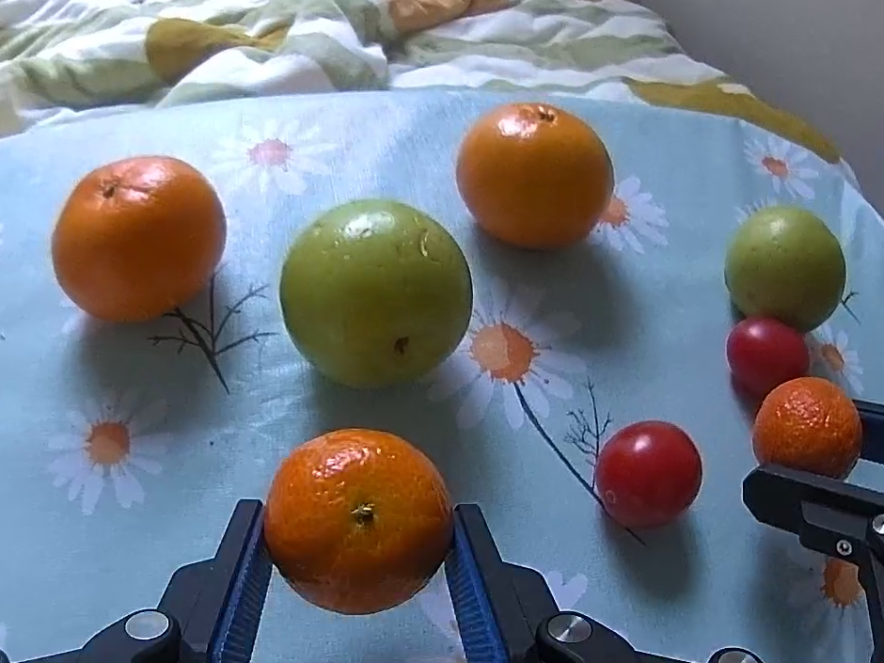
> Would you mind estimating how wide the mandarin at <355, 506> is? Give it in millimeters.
35 mm.
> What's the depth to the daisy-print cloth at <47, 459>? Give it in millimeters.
160 mm.
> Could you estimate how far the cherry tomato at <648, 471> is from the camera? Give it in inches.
5.6 in.
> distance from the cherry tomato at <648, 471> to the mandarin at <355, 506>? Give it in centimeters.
8.9 cm.
